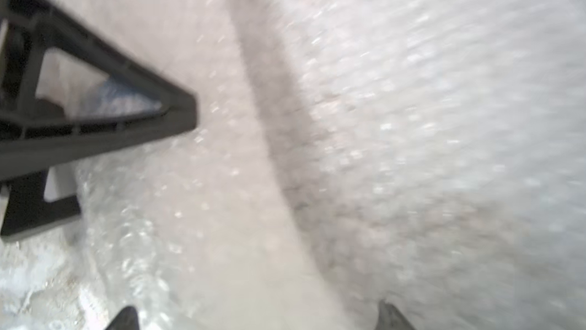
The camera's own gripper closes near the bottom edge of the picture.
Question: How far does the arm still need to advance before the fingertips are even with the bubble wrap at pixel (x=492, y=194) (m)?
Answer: 0.081 metres

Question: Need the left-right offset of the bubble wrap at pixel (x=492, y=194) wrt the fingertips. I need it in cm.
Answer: 11.0 centimetres right

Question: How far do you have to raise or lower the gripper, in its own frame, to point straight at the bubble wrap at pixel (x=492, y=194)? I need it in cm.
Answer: 2.2 centimetres down

